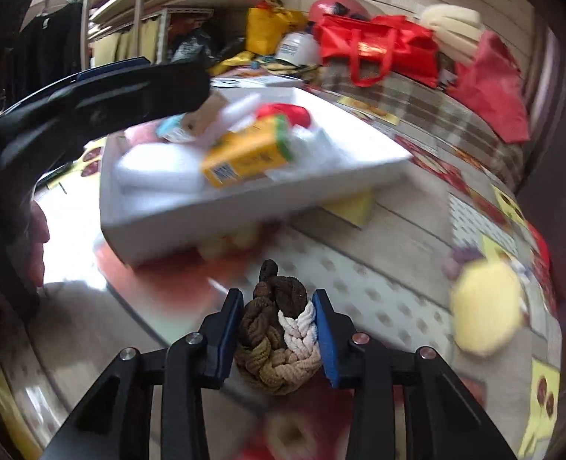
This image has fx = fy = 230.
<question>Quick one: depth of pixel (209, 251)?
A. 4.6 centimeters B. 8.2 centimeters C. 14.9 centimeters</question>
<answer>C</answer>
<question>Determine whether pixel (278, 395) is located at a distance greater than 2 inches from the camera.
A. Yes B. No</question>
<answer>A</answer>
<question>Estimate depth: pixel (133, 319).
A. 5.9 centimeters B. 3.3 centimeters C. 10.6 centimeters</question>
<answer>C</answer>
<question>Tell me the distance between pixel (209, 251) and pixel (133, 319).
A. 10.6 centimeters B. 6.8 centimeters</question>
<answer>B</answer>
